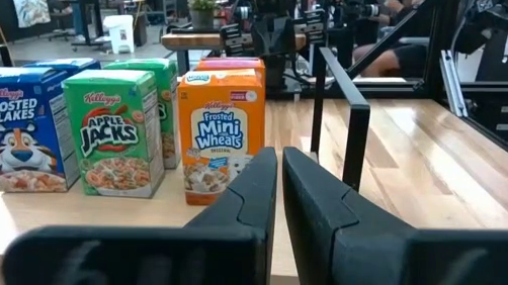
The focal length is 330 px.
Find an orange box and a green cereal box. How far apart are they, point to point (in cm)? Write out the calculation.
Orange box: at (222, 94), depth ≈ 28.5 cm
Green cereal box: at (111, 96), depth ≈ 30.0 cm
Gap in the image plane ≈ 10.3 cm
Depth gap = 30.0 - 28.5 = 1.5 cm
Straight-line distance = sqrt(gap in the image plane^2 + depth gap^2) = sqrt(10.3^2 + 1.5^2) = 10.4 cm
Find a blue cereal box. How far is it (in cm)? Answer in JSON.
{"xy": [14, 93], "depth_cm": 30.6}
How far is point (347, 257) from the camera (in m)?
0.05
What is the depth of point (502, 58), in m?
2.44
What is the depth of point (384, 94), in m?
0.74
